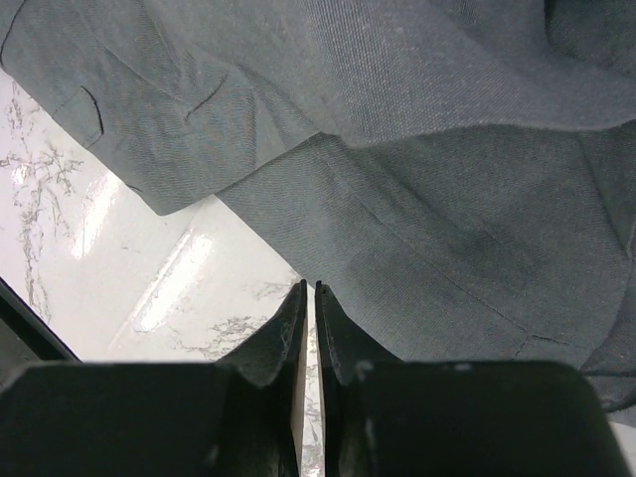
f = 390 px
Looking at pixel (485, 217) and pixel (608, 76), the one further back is pixel (485, 217).
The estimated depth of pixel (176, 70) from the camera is 183 millimeters.
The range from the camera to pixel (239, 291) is 222 millimeters.
